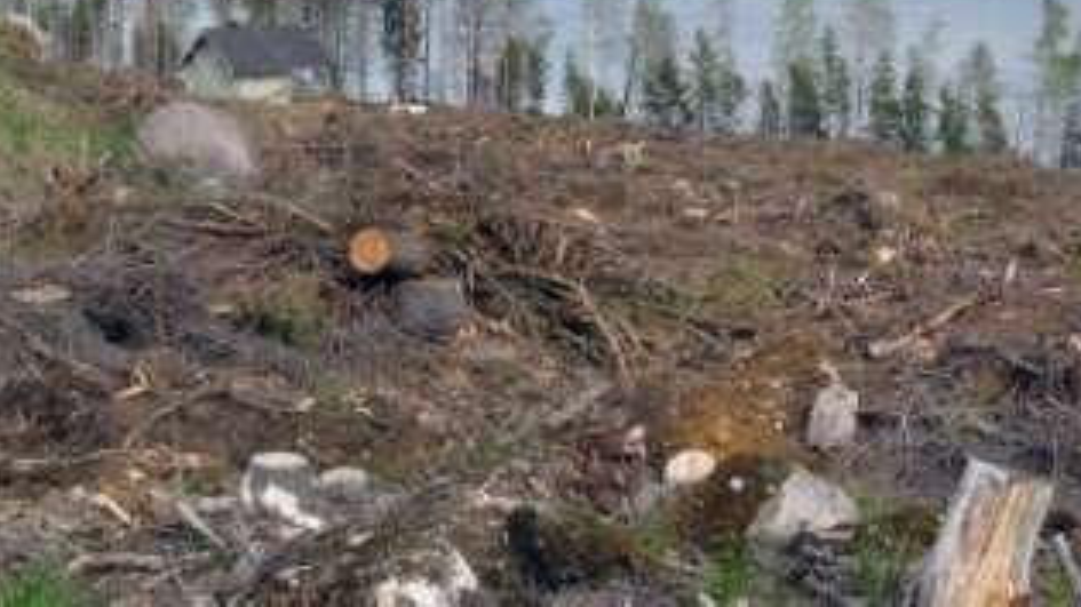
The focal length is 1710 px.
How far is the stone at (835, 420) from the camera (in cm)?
904.7
